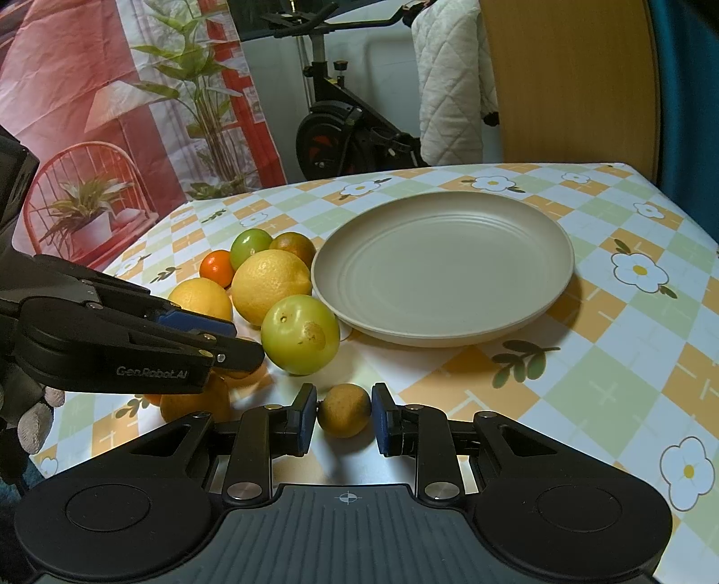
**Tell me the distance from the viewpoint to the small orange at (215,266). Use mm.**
297

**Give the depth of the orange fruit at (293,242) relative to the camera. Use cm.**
26.9

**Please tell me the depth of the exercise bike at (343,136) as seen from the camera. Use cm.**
114.2

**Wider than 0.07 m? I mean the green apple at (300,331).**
No.

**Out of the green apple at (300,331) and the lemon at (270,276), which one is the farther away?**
lemon

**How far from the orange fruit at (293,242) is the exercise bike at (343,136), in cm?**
106.8

